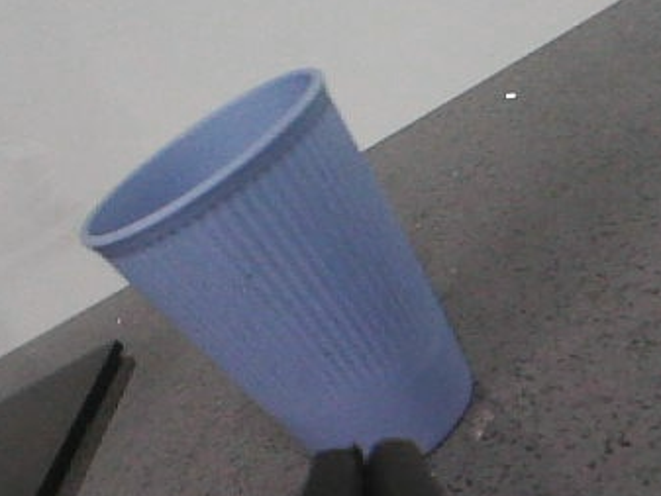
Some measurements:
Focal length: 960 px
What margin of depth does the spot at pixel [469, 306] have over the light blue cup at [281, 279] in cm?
10.6 cm
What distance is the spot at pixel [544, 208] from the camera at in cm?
37.8 cm
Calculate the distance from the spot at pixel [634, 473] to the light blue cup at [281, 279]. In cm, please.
9.8 cm
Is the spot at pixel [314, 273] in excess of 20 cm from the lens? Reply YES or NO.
YES
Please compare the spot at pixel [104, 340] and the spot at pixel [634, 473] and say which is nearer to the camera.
the spot at pixel [634, 473]
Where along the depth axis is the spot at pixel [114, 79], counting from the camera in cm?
56.8 cm
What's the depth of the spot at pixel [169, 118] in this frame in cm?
57.4 cm
